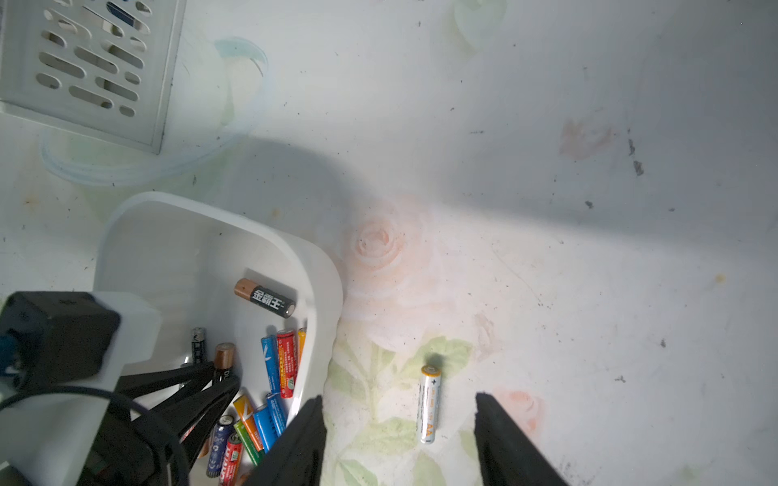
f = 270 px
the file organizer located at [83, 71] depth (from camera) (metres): 0.193
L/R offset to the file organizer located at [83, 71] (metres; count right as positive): -0.219
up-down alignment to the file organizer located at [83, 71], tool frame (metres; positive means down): -0.107
